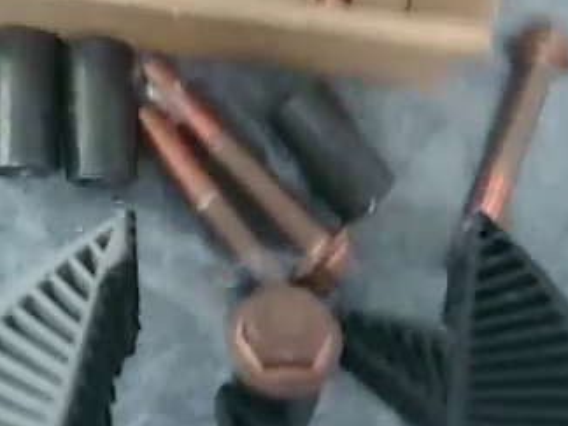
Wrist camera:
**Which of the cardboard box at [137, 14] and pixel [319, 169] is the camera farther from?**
Pixel [319, 169].

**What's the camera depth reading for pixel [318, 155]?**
Approximately 21cm.

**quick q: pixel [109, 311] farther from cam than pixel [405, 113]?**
No.

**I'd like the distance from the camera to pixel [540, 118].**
Approximately 24cm.

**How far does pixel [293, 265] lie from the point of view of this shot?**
Approximately 20cm.

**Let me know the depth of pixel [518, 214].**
Approximately 23cm.

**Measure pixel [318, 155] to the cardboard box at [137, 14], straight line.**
Approximately 6cm.

